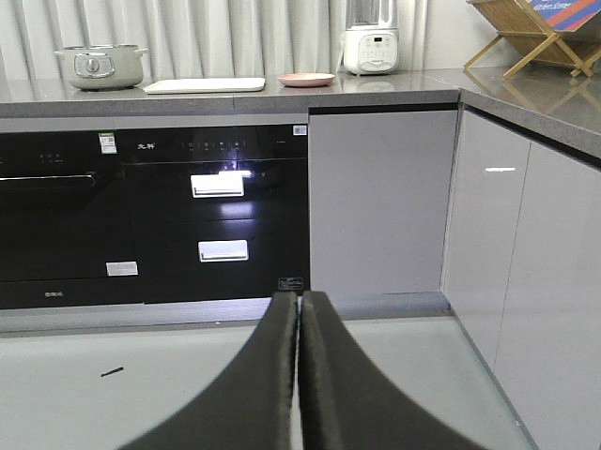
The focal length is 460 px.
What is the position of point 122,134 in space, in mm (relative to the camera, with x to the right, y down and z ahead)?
(-532, -231, 1417)

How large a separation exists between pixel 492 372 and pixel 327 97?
89.5 cm

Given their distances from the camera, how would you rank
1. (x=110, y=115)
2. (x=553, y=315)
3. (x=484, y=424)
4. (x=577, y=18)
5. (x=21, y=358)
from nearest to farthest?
(x=553, y=315), (x=484, y=424), (x=110, y=115), (x=577, y=18), (x=21, y=358)

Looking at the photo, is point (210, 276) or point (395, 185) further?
point (210, 276)

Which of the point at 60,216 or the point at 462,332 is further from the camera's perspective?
the point at 462,332

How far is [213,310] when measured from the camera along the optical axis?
1686mm

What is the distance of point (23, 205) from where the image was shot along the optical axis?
1.468 meters

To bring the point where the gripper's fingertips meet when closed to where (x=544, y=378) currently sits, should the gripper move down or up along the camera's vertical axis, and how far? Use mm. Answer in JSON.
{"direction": "down", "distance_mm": 326}

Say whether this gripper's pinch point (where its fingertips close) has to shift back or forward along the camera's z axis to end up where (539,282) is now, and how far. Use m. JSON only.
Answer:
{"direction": "forward", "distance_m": 0.883}

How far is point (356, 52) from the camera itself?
1759 mm

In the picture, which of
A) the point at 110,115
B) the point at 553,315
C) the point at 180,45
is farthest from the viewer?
the point at 180,45

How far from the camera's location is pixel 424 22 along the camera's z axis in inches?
74.76

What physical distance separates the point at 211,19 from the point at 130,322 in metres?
1.213

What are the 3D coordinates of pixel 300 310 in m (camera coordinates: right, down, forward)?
(0.000, 0.023, 0.106)

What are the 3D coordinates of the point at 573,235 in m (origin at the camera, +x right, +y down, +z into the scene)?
(0.509, 0.047, 0.872)

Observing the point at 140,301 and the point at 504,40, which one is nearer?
the point at 140,301

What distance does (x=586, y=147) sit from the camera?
82.2cm

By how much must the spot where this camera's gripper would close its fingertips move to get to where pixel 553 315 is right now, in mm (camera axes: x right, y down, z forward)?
(516, 183, 831)

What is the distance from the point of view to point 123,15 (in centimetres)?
185.5

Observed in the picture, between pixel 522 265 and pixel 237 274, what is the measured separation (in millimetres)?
916

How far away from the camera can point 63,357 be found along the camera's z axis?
5.234ft

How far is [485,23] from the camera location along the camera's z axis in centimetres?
192.4

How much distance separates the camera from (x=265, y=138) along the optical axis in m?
1.438

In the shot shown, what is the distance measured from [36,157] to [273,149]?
28.10 inches

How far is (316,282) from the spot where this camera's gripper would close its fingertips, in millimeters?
1545

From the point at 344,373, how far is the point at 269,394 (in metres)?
0.014

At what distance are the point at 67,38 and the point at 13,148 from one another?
0.708 m
